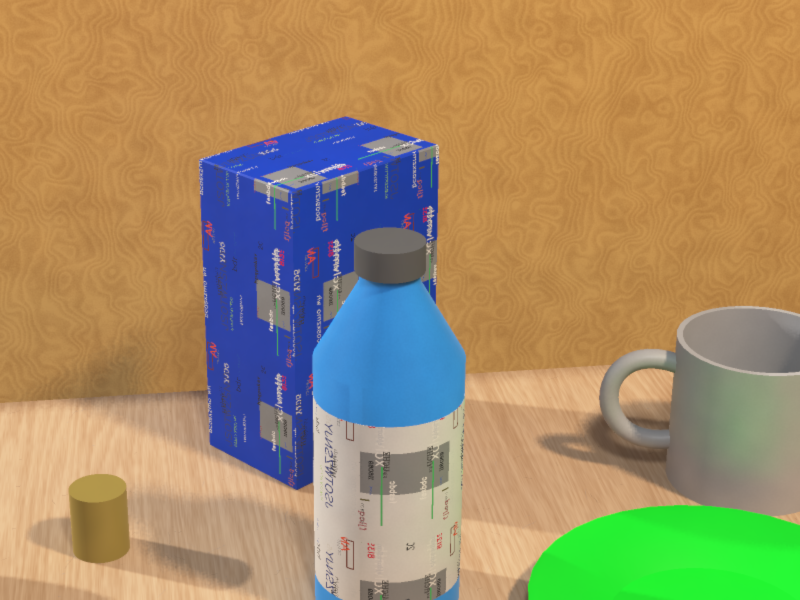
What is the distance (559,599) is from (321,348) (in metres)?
0.15

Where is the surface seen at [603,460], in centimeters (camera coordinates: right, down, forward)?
(10.7, 8.4, 89.7)

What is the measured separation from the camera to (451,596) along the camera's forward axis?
760mm

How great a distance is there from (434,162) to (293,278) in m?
0.10

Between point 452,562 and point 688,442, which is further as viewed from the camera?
point 688,442

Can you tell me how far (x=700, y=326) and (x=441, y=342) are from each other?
0.715 ft

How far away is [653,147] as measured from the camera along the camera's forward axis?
1.10 m

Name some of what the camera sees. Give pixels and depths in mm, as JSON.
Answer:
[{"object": "bottle", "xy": [388, 433], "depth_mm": 708}, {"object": "cylinder", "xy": [99, 518], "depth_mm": 791}]

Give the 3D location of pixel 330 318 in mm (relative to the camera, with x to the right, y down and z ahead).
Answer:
(-34, 9, 845)

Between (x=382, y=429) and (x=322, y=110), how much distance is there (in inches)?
15.28

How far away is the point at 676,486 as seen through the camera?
0.87 metres

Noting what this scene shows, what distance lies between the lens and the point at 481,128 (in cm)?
107.6

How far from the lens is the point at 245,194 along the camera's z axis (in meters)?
0.82

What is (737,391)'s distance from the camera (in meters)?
0.82

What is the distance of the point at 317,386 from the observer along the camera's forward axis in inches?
28.43

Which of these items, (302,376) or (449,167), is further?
(449,167)

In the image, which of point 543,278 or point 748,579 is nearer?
point 748,579

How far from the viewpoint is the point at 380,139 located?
0.87 meters
